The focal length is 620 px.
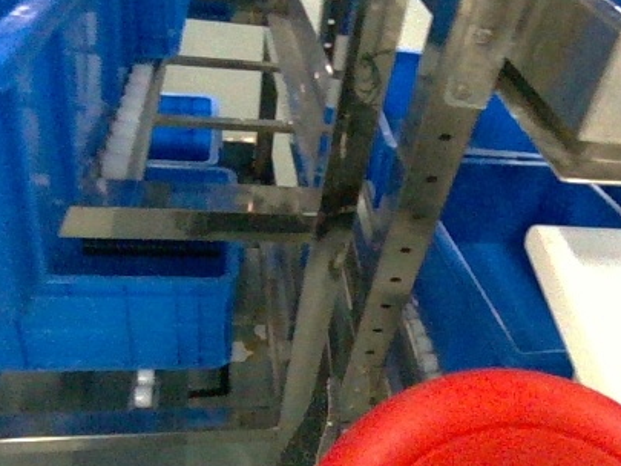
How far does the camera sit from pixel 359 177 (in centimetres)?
56.3

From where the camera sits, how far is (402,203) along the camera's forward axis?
2.048 ft

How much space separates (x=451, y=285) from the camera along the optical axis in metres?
0.804

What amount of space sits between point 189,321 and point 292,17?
545 millimetres

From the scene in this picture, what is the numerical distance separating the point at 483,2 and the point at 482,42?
0.104 ft

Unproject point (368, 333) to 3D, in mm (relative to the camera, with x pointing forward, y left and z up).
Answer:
(766, -72, -126)

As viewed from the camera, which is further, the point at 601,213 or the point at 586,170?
the point at 601,213

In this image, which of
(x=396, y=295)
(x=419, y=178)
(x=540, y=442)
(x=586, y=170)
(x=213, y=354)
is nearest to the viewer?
(x=540, y=442)

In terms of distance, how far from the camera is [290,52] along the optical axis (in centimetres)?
98.1

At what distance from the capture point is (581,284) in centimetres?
45.7

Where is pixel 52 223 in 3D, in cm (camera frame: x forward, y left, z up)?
(45.9, 18.1, 0.6)

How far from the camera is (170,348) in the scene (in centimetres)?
88.7

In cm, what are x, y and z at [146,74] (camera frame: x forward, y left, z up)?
(79.8, 19.8, 19.2)

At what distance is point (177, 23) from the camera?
0.833 m

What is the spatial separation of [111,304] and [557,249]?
0.579 meters

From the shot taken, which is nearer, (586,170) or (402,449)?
(402,449)

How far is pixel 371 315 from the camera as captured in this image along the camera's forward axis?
0.741 metres

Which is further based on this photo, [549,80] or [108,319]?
[108,319]

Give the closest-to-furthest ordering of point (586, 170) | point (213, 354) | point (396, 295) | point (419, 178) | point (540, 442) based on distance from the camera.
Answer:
point (540, 442)
point (586, 170)
point (419, 178)
point (396, 295)
point (213, 354)

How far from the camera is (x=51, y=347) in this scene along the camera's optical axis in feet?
2.845

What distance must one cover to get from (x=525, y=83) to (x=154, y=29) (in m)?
0.481

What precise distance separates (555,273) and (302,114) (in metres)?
0.419

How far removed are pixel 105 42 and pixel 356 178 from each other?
273mm
